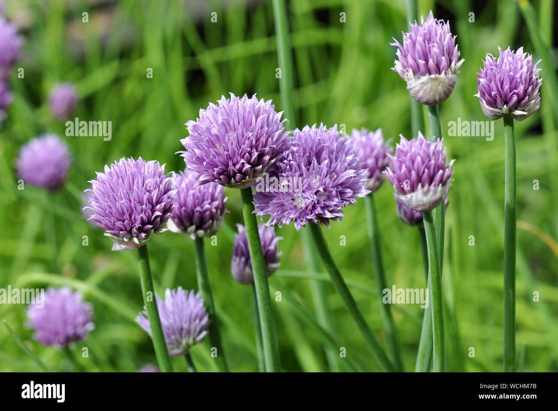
**Question:** Now determine: the point at (244, 265) or the chive flower head at (234, 141), which is farther from the camera? Answer in JSON.
**Answer:** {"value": "point at (244, 265)"}

**Question:** Now determine: the point at (110, 202) or the point at (51, 309), which is farther from the camera? Answer in JSON.
**Answer:** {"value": "point at (51, 309)"}

**Question:** Along the viewing direction, how far away is the green flower stem at (510, 249)? Give it in centimeters. Answer in JSON.
**Answer:** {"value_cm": 28.0}

**Question:** what depth is the point at (120, 193) at
Give it in centimeters. Answer in JSON.
**Answer:** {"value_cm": 25.9}

**Question:** how far is the chive flower head at (234, 141) from the green flower stem at (510, 249) in real life
Give it in centimeters. Answer in JSON.
**Answer:** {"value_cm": 10.2}

**Question:** I need the actual distance from the point at (51, 309) to the point at (110, 202), not the on-screen one. Give it in centimeters. Answer in JSON.
**Answer:** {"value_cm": 15.4}

